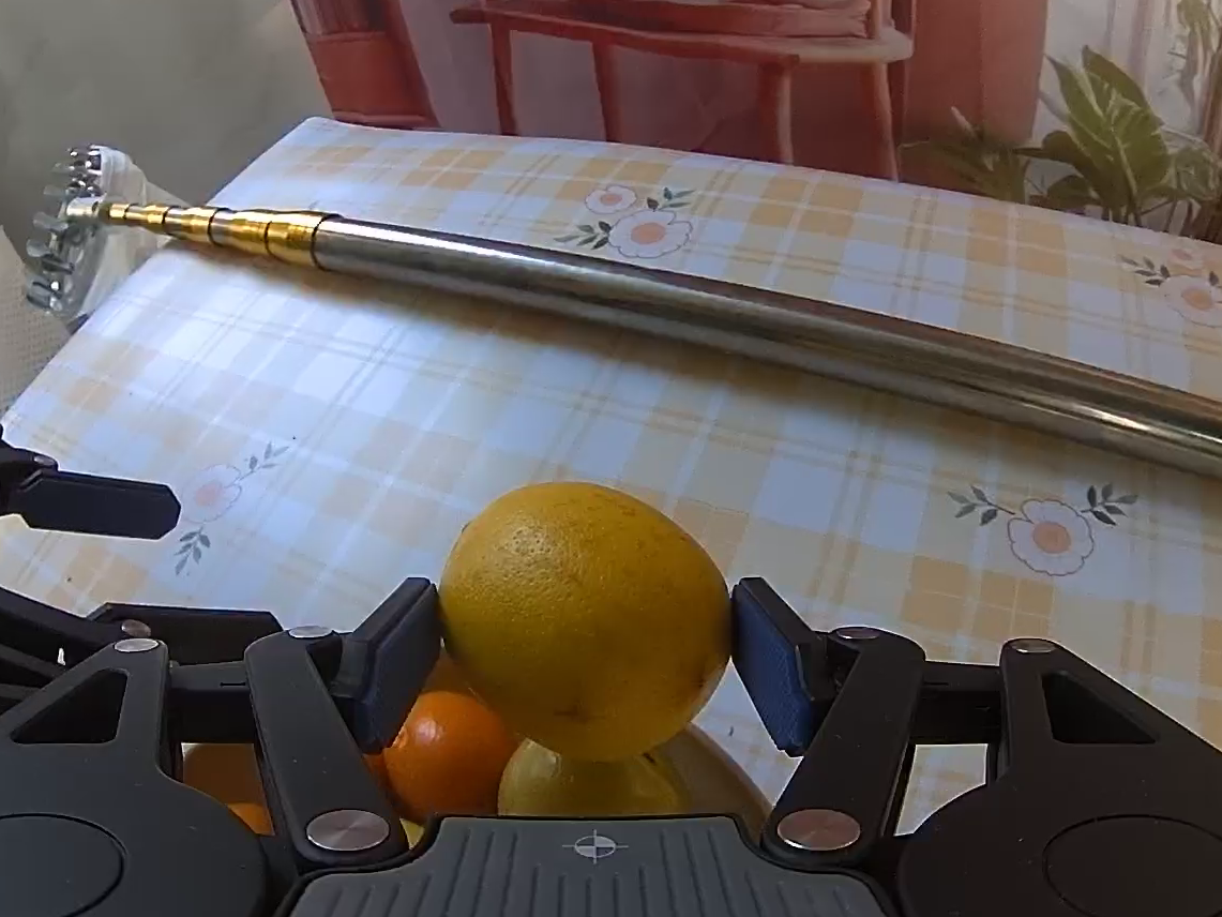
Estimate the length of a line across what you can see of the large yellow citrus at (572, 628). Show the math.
Actual size ≈ 4.3 cm
Opposite edges: (493, 707), (676, 525)
Size in the image = √((676 − 493)² + (707 − 525)²) = 258 px
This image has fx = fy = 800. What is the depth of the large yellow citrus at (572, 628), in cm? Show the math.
Depth = focal length × actual size / size in the image = 800 × 4.3 / 258 = 13.3 cm
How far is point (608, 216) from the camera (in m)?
0.395
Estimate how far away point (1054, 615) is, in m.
0.214
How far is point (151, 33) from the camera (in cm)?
101.4
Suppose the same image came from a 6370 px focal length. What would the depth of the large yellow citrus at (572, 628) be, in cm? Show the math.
Depth = focal length × actual size / size in the image = 6370 × 4.3 / 258 = 106.2 cm
